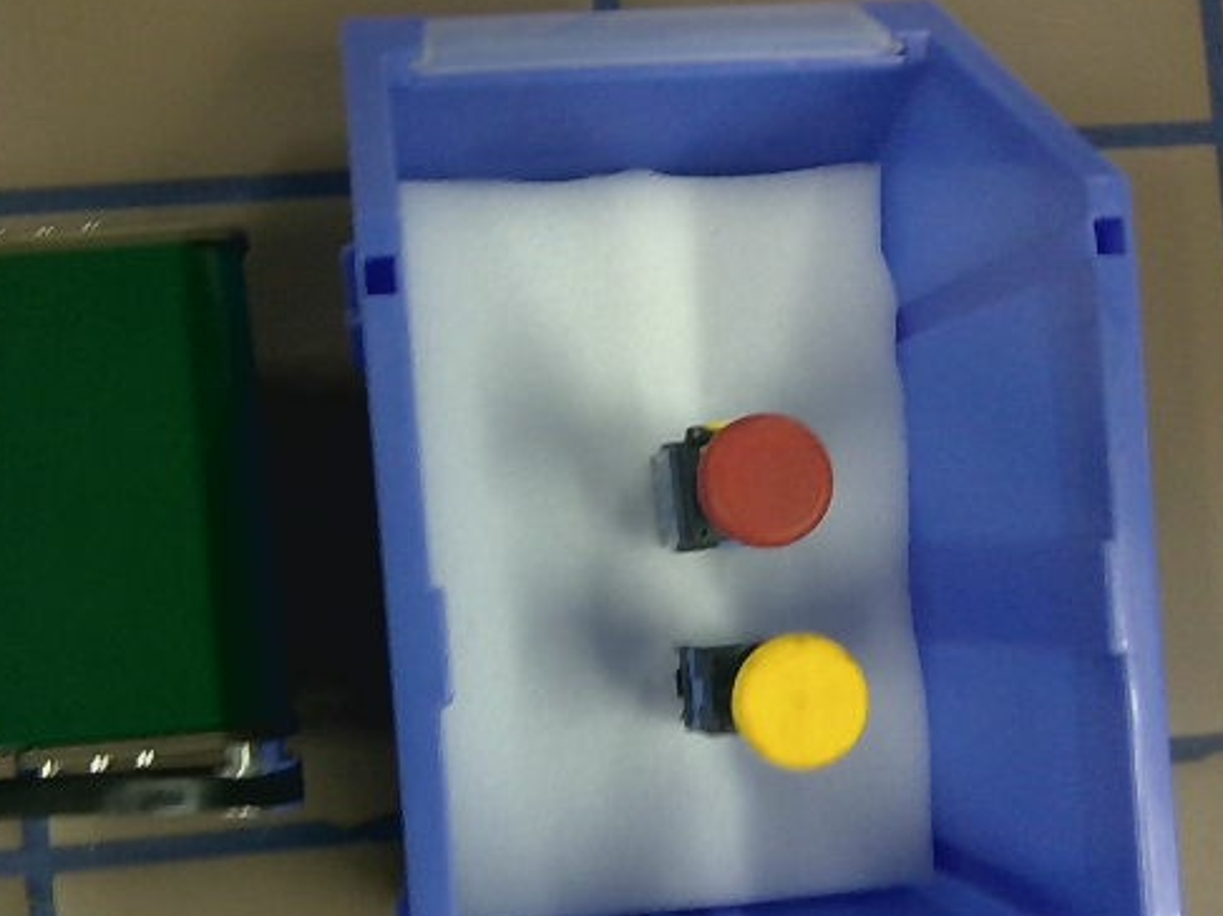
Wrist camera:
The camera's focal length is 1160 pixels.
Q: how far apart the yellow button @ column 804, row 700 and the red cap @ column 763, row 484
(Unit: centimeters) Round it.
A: About 6cm
